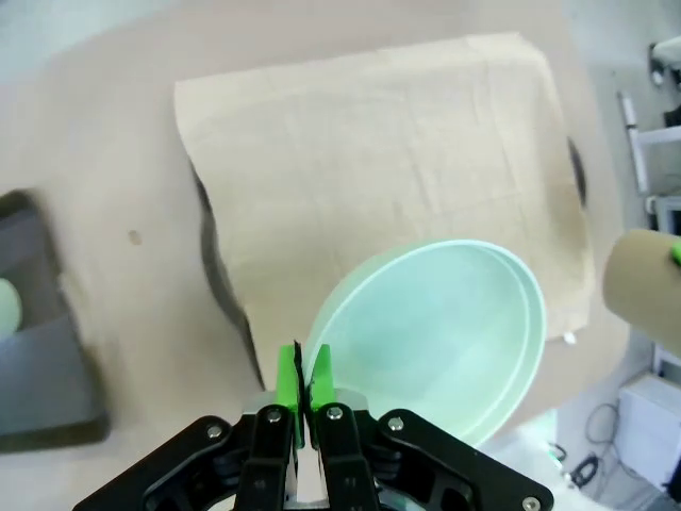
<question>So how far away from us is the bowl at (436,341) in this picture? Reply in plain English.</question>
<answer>The bowl at (436,341) sits about 16.8cm away.</answer>
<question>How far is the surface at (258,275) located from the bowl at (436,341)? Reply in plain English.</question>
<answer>Around 22.2cm, point to point.</answer>
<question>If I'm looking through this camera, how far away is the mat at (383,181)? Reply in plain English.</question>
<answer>It's 37.1cm away.</answer>
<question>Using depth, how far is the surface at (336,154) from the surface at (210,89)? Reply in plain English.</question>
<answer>Close to 14.4cm.</answer>
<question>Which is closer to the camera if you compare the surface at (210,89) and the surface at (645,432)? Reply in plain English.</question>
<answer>The surface at (210,89).</answer>
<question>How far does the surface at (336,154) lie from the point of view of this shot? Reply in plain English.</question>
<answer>About 36.0cm.</answer>
